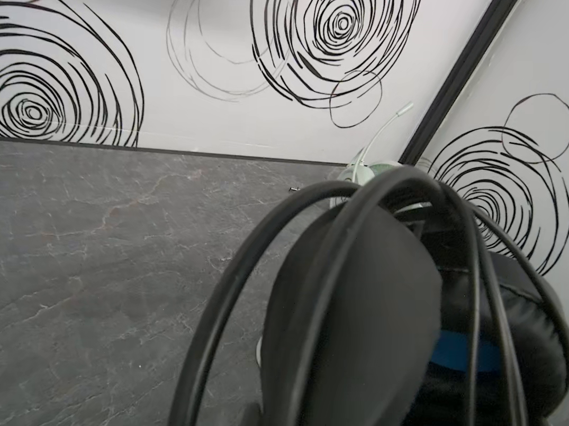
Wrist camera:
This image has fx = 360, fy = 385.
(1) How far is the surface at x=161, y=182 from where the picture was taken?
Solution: I'd say 520 millimeters.
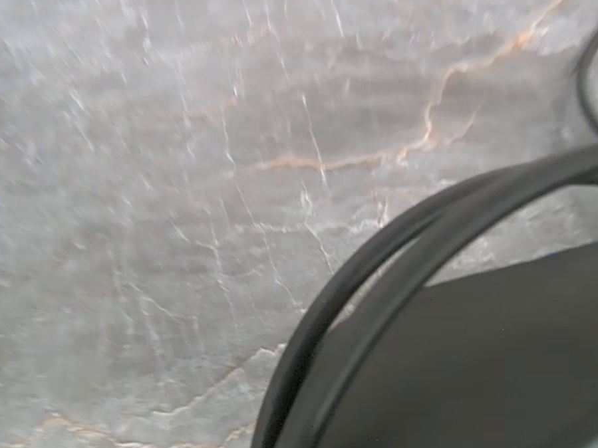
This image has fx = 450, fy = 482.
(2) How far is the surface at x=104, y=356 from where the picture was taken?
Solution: I'd say 183 millimeters.
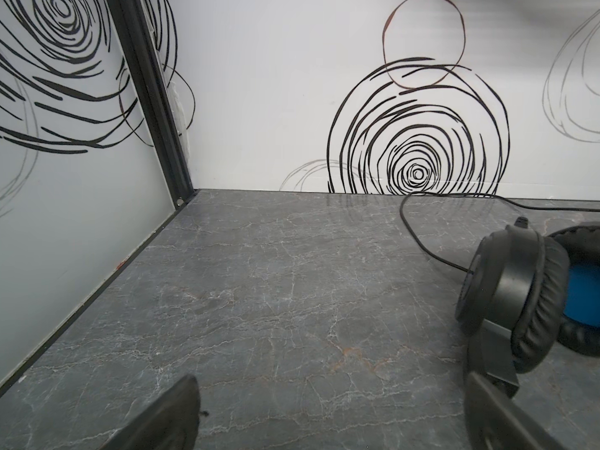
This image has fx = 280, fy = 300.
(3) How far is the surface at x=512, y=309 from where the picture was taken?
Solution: I'd say 172 millimeters.
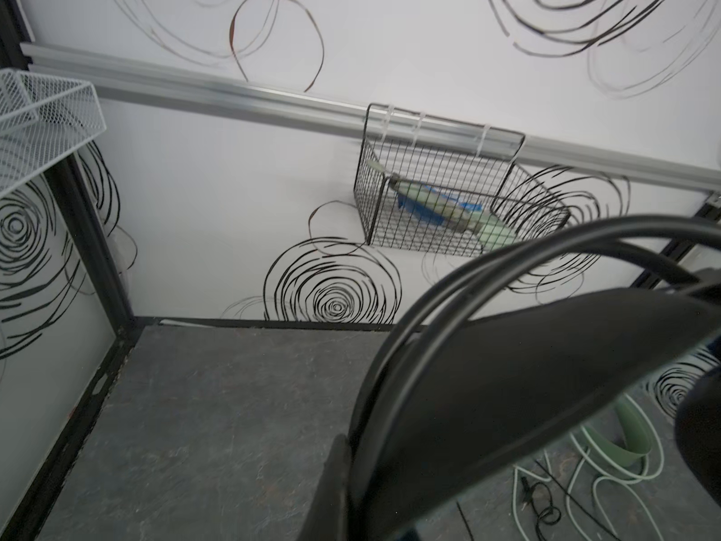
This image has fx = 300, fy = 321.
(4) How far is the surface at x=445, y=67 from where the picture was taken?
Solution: I'd say 447 millimeters.
